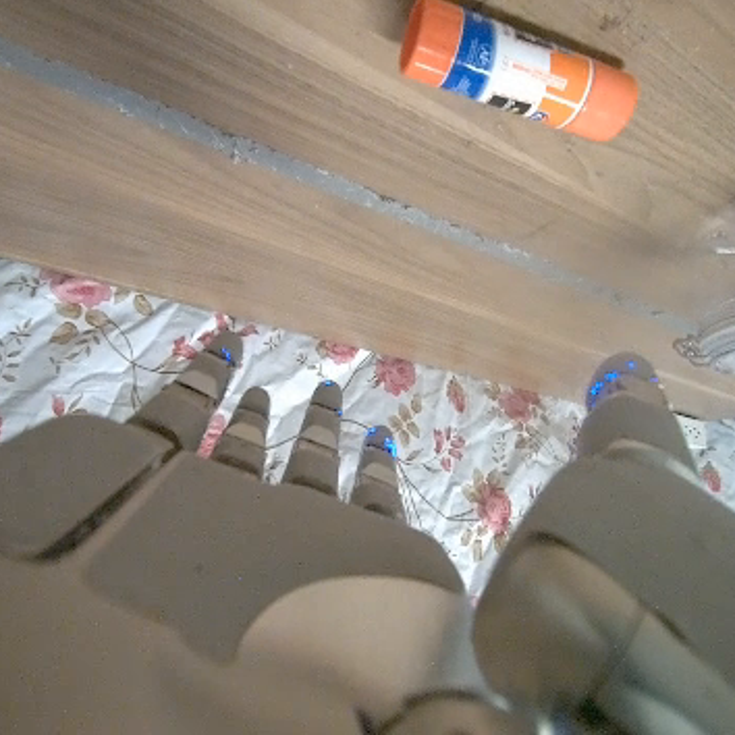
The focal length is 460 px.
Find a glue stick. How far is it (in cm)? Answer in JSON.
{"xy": [522, 65], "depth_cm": 18.9}
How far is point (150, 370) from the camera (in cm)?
47.4
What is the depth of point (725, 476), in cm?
79.6
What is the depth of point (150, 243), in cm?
38.2
